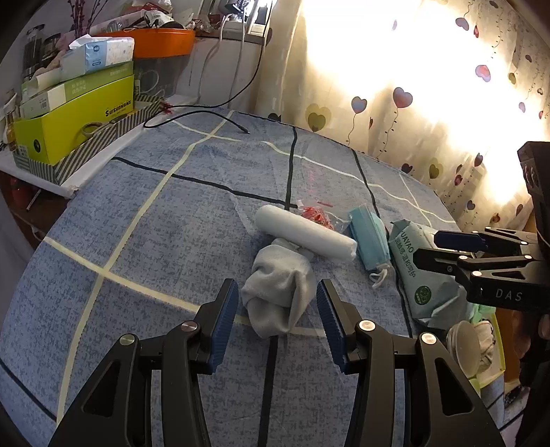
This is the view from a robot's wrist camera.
The spot at column 246, row 164 appears at a camera distance of 321 mm.
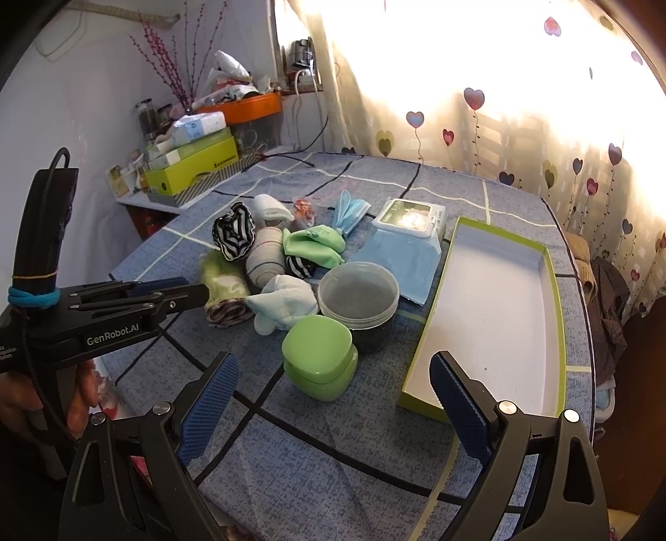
The spot at column 423, row 178 appears at a camera distance of 509 mm.
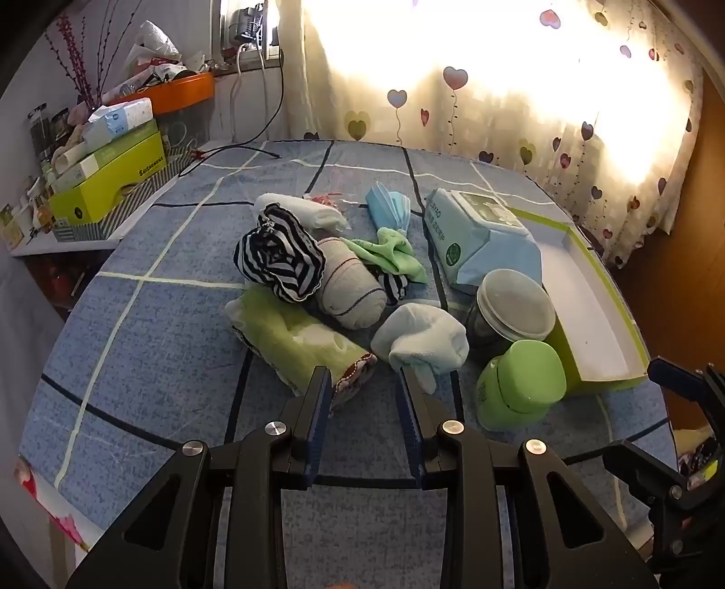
The spot at column 536, row 190 appears at a camera distance of 505 mm.
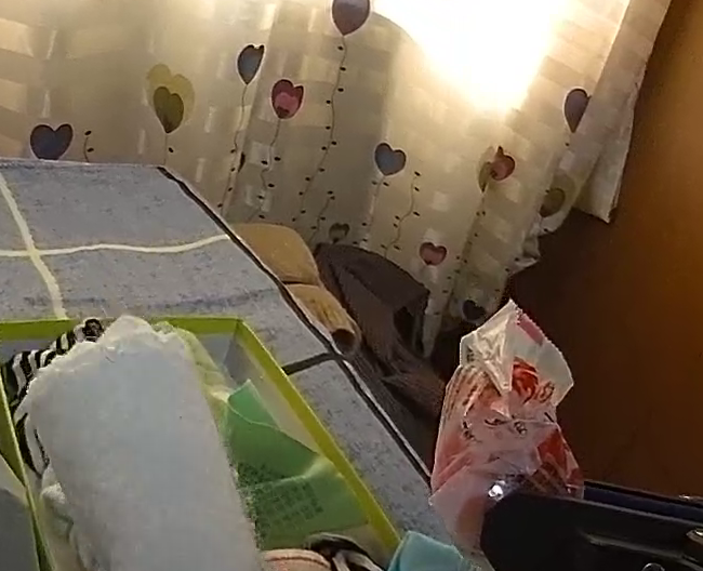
The spot at column 633, row 535 appears at a camera distance of 118 mm.
